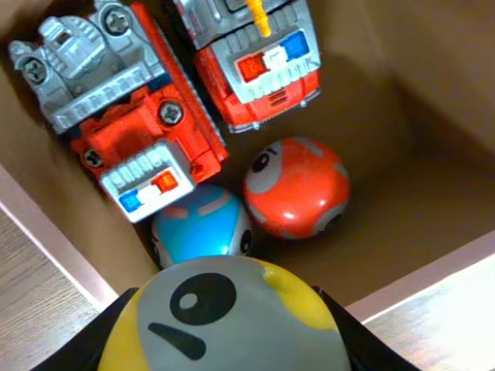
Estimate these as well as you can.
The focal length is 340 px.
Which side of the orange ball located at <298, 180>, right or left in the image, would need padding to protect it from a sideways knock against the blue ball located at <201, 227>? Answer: left
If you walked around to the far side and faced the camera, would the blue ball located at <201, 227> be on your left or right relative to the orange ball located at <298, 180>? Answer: right
